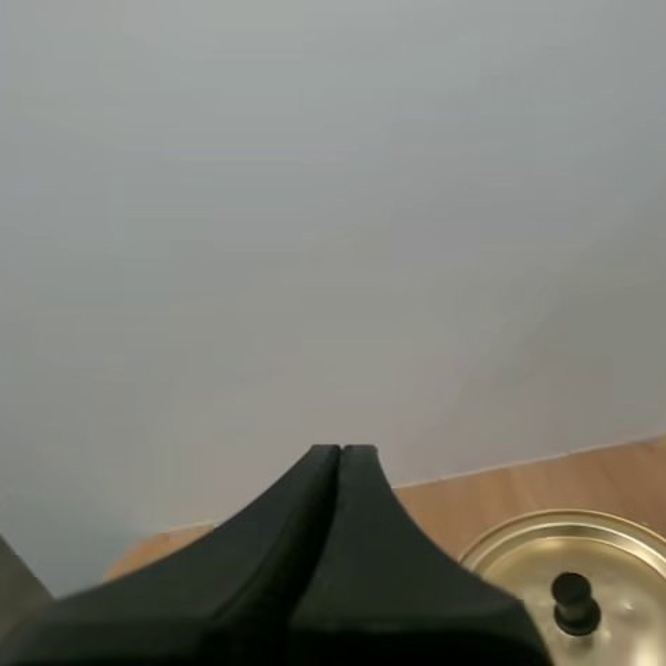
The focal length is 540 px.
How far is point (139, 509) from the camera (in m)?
0.553
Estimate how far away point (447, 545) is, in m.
0.477
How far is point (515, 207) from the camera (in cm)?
42.7
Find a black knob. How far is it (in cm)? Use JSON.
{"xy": [577, 611], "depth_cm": 30.5}
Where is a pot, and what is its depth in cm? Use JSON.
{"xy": [611, 593], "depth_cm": 32.9}
